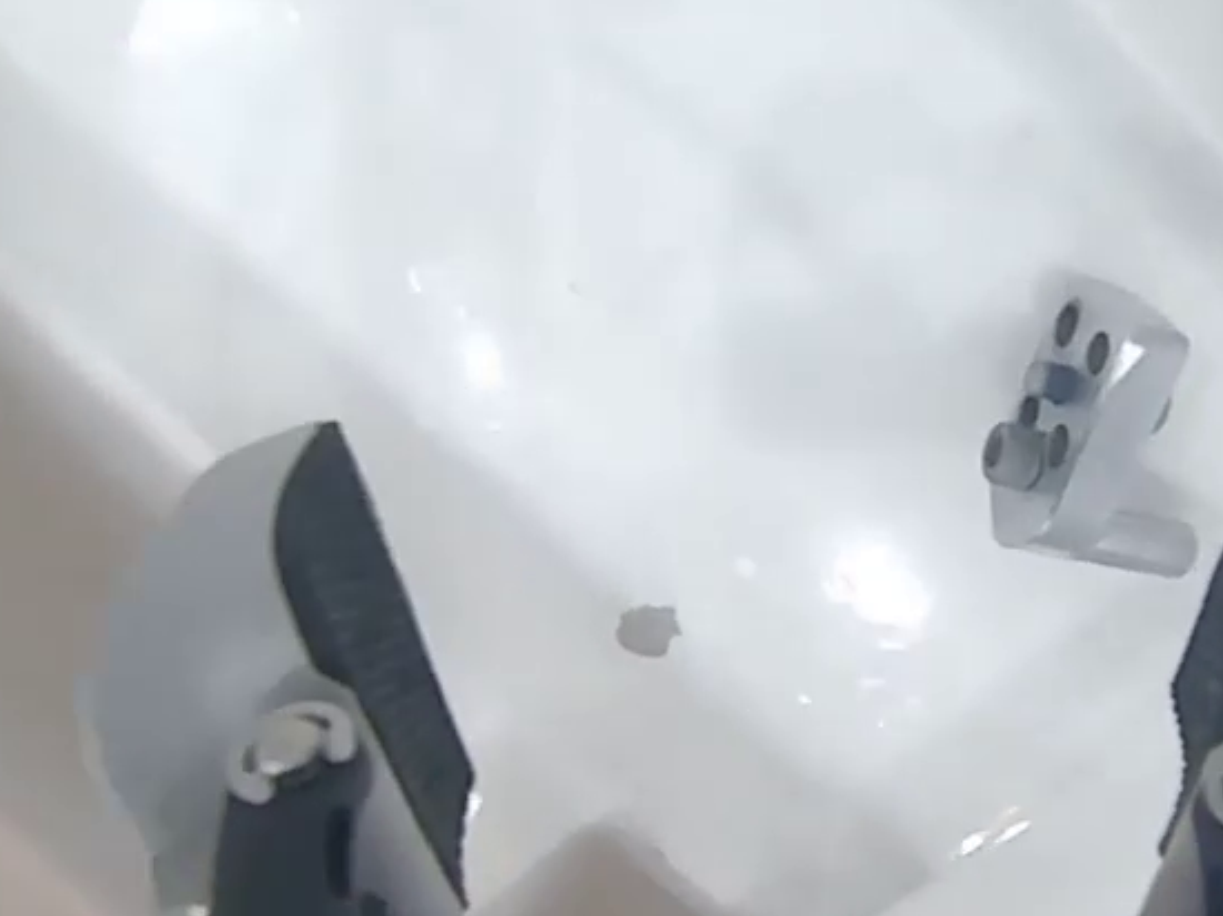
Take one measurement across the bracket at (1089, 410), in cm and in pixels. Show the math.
True span ≈ 4.4 cm
Edge pixels: (1089, 279), (1089, 563)
Apparent span = 563 − 279 = 284 px
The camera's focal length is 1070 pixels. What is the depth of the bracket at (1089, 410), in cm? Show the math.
Depth = focal length × true span ÷ apparent span = 1070 × 4.4 ÷ 284 = 16.6 cm
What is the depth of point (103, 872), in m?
0.146
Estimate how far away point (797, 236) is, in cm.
16.9
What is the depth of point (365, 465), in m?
0.200
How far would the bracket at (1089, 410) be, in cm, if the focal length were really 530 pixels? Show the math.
Depth = focal length × true span ÷ apparent span = 530 × 4.4 ÷ 284 = 8.2 cm
